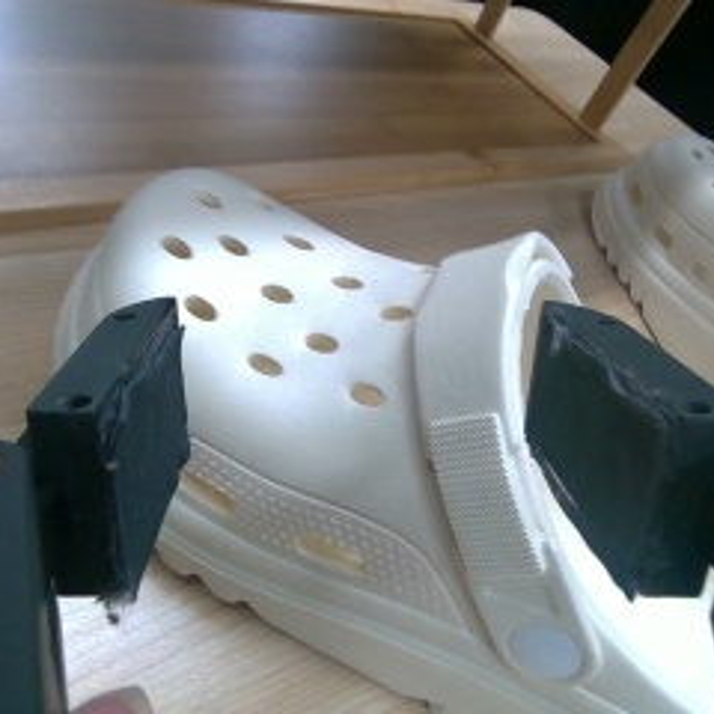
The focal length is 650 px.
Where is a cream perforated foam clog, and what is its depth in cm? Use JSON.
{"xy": [364, 516], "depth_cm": 15.4}
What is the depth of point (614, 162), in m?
0.47
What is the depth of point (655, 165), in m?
0.37
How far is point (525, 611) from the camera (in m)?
0.14
